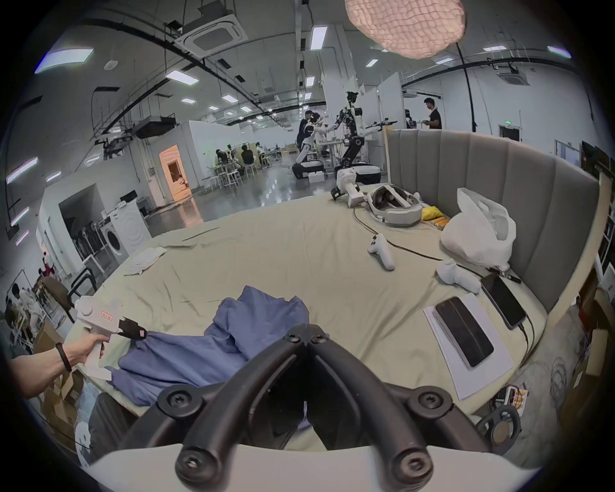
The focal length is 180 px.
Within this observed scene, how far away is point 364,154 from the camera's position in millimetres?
3947

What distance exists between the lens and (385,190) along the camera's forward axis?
753 millimetres

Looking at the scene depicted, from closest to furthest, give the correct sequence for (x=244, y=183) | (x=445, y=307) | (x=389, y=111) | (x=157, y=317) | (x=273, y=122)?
(x=445, y=307) → (x=157, y=317) → (x=389, y=111) → (x=244, y=183) → (x=273, y=122)

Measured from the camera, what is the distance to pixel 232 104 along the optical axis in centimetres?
551.0

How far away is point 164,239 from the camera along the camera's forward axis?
100.9 cm

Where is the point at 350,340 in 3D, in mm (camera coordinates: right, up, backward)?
(83, -180, -312)

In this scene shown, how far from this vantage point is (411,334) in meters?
0.29

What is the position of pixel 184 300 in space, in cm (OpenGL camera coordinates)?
(-38.2, -17.0, -46.5)

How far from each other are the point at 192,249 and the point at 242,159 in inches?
243.25

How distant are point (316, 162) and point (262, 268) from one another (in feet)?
12.50

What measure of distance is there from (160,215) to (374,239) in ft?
21.80

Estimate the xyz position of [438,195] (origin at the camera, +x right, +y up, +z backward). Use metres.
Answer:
(0.559, 0.217, -0.631)

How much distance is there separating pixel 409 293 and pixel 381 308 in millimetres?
81

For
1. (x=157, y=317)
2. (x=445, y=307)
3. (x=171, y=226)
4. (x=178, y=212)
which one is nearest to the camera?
(x=445, y=307)

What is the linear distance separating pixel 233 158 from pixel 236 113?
2.25m

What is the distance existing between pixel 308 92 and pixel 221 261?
8.09m

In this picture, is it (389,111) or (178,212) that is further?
(178,212)

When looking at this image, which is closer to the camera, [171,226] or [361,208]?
[361,208]

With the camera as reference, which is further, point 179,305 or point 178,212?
point 178,212

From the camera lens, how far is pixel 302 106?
5.98 meters

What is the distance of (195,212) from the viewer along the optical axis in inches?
142.72

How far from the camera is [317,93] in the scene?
574.7cm

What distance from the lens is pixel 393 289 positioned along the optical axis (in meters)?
0.40
